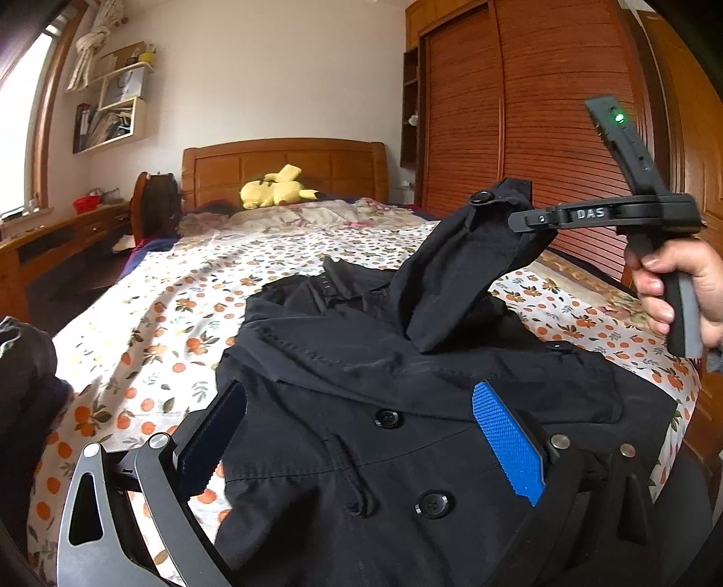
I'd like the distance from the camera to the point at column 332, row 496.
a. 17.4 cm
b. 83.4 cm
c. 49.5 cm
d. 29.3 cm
a
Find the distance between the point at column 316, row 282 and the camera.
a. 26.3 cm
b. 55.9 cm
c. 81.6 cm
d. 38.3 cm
b
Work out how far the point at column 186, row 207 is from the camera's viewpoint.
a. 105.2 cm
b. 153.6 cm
b
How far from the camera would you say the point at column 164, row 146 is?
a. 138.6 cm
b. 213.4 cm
a
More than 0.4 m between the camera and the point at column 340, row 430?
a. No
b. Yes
a
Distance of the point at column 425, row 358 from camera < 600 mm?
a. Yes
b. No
a
